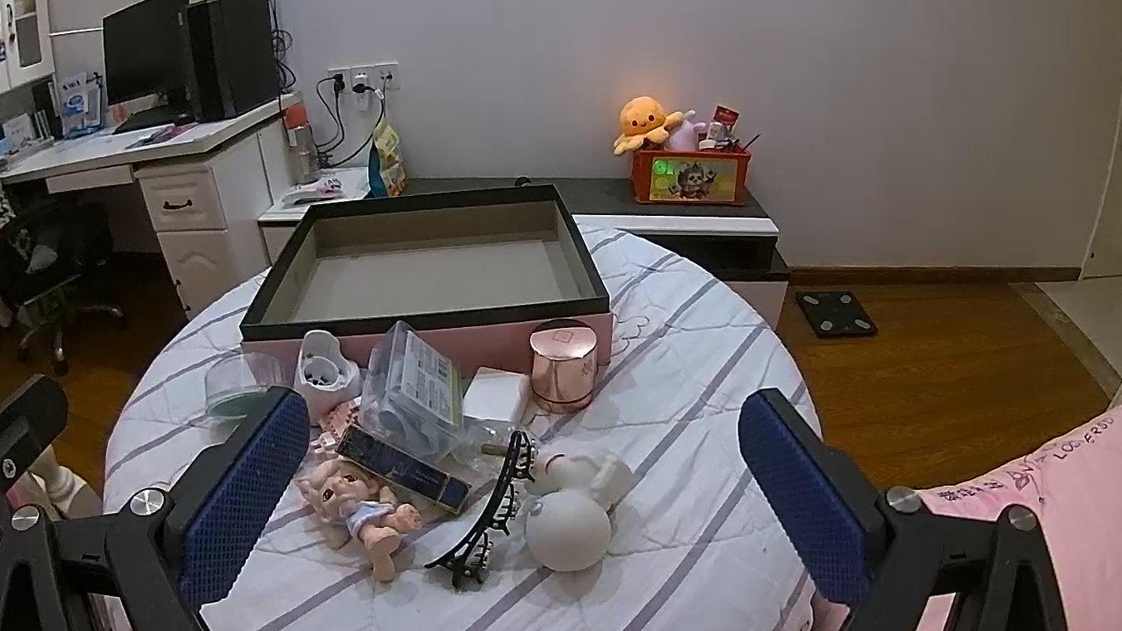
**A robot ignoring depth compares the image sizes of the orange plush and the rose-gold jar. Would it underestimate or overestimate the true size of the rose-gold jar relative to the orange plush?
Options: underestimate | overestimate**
overestimate

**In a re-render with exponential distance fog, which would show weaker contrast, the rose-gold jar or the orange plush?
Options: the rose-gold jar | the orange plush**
the orange plush

